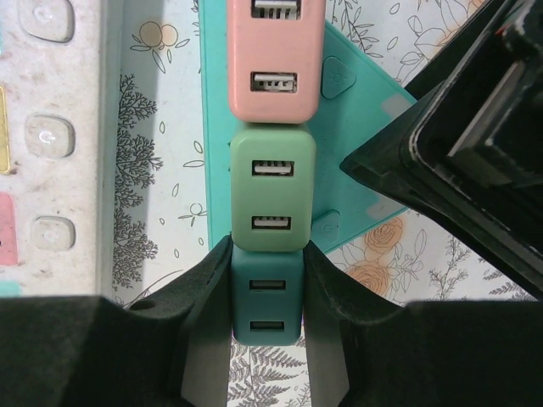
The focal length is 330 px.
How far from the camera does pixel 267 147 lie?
97mm

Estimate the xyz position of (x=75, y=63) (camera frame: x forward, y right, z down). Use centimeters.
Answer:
(12.0, -7.2, -5.0)

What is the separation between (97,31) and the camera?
11.8 centimetres

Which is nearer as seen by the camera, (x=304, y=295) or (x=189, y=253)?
(x=304, y=295)

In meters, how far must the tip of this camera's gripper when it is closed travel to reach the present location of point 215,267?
0.047

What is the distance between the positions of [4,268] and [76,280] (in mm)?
28

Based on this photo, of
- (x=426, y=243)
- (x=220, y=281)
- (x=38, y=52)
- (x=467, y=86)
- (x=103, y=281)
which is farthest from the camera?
(x=426, y=243)

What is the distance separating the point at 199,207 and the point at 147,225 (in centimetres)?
3.0

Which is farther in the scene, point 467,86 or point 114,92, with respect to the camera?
point 114,92

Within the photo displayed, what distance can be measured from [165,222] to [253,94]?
0.369 feet

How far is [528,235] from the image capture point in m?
0.061

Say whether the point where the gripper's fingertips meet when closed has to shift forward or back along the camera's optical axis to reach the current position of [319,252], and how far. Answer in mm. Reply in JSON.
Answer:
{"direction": "back", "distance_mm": 27}

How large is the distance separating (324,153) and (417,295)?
159mm

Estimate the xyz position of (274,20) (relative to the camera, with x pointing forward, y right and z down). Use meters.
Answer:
(0.085, 0.000, -0.046)

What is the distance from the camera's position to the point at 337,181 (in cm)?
14.7

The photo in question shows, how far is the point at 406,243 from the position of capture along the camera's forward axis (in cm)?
22.3

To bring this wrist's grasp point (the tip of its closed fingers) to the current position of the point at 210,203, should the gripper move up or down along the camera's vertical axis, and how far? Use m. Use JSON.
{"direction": "up", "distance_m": 0.018}

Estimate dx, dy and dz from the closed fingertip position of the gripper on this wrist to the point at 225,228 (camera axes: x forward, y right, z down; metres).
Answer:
(0.004, -0.020, -0.007)

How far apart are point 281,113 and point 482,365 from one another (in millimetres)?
77

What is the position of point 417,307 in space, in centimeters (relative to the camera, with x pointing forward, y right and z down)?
(3.4, 1.5, 1.1)

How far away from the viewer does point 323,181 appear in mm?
147

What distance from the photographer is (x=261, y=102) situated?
9.2cm

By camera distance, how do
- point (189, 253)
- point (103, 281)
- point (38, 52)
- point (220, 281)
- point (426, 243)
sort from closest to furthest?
point (220, 281), point (38, 52), point (103, 281), point (189, 253), point (426, 243)

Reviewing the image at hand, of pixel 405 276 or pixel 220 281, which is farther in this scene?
pixel 405 276

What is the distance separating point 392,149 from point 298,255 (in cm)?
5.6

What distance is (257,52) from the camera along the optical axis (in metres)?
0.087

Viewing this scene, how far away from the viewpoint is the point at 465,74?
2.43 inches
